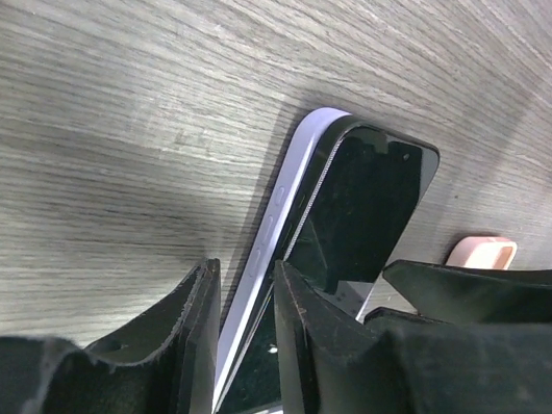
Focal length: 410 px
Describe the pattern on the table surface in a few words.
grey wood grain streaks
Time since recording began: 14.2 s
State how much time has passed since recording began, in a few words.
14.2 s
Please report the distance between the lens and the spot at pixel (x=506, y=4). I need it in centimetres. Round it.
20 cm
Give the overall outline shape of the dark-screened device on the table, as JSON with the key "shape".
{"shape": "rounded rectangle"}
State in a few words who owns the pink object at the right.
can't tell from the photo
Looking at this photo, what's the depth of the spot at pixel (x=264, y=260), in centimetres? Round it.
15 cm
Tell me how far into the scene the spot at pixel (x=144, y=133) sits, measured from the camera. I need it in centimetres. Round it.
12 cm
Estimate depth: the phone at (x=358, y=206). I need it in centimetres. Round it.
16 cm
